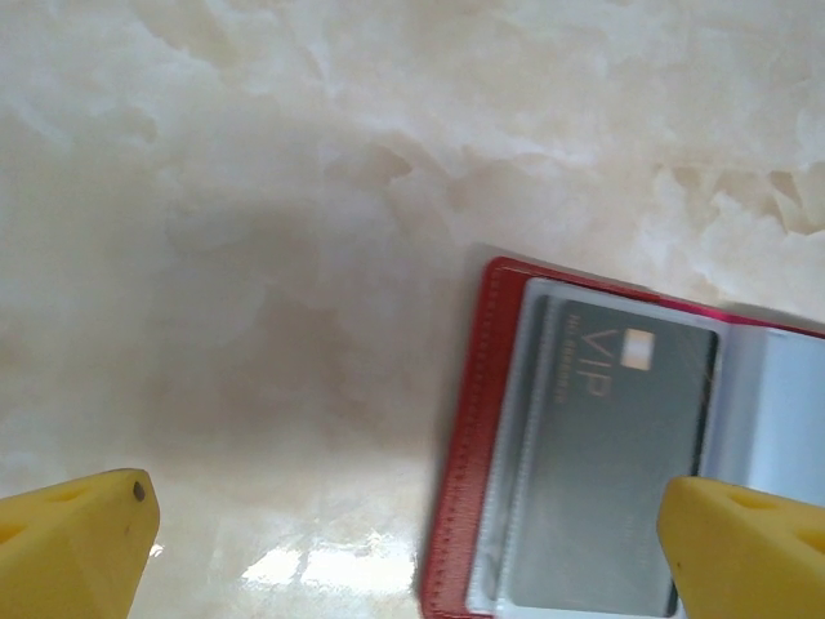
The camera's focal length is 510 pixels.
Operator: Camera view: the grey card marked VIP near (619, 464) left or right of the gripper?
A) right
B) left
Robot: A)
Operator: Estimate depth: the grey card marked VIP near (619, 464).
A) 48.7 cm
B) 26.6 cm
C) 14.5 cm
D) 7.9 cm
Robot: C)
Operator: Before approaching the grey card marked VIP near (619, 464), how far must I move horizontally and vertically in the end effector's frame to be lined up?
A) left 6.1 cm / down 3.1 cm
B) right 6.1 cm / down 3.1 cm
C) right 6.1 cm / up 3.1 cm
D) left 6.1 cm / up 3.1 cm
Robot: B)
